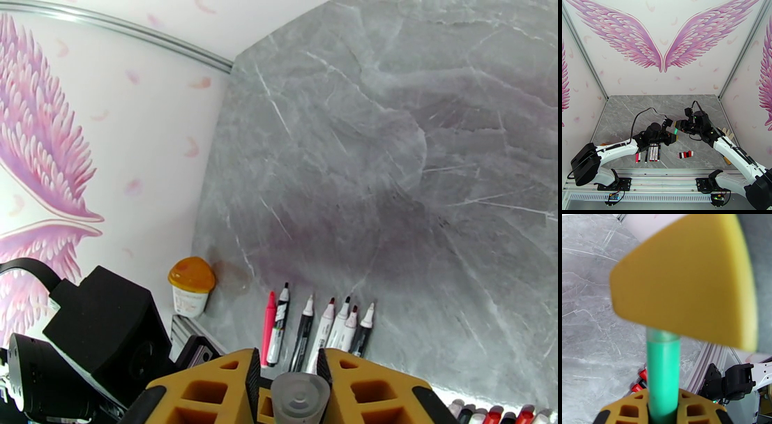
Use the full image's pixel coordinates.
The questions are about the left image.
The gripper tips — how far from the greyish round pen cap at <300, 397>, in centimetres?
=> 2.2 centimetres
